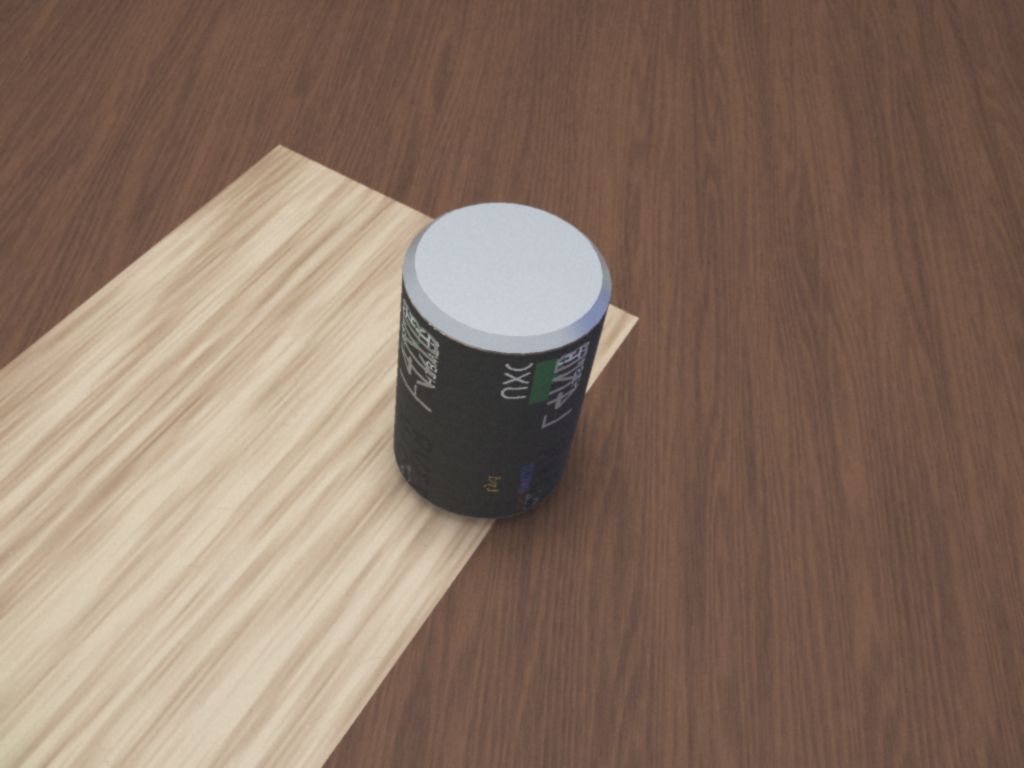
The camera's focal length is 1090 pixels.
the spot at (725, 105) vs the can located at (494, 356) nearer = can located at (494, 356)
measured depth of the spot at (506, 301) (inches) = 14.5
the can located at (494, 356) to the spot at (506, 301) straight line (inches) = 0.8
camera depth of the spot at (465, 456) (inches) = 16.0
the spot at (425, 399) depth value (inches) = 15.5
